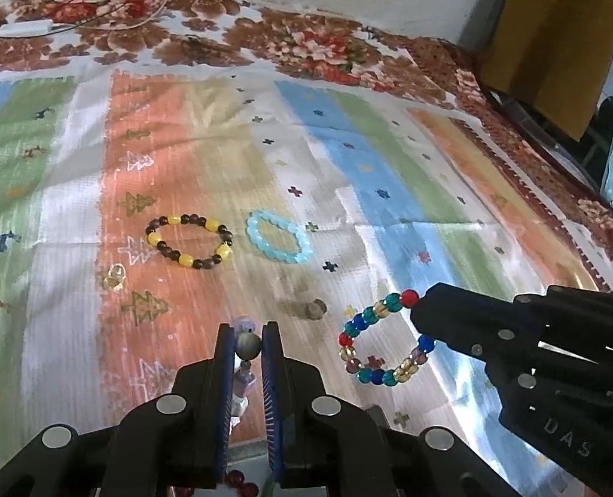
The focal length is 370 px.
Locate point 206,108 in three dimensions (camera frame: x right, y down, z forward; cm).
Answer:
(-15.2, -22.3, 53.5)

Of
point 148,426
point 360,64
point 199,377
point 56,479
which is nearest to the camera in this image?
point 56,479

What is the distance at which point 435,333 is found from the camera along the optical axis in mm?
152

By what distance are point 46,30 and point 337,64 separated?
714mm

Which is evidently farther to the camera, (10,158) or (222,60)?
(222,60)

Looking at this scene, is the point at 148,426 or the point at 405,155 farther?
the point at 405,155

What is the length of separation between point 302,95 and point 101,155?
419mm

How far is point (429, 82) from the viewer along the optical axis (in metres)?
0.996

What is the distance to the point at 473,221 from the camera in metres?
0.574

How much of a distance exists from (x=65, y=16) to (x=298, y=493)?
1.001 m

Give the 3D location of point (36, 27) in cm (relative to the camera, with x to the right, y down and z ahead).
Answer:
(-59.5, -52.2, 55.8)

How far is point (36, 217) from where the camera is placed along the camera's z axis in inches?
11.80

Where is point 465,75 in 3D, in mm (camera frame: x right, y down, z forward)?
(556, -569, 1060)

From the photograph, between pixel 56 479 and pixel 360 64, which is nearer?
pixel 56 479

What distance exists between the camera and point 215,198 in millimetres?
405

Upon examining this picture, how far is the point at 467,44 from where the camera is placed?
1218mm

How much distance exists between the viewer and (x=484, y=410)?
0.328 meters

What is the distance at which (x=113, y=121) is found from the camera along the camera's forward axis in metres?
0.443

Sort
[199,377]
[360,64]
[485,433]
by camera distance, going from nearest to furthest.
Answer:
[199,377] < [485,433] < [360,64]

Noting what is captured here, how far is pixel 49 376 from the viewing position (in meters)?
0.213

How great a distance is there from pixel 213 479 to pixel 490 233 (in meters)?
0.614

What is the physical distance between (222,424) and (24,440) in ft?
0.722

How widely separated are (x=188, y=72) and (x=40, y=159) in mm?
354
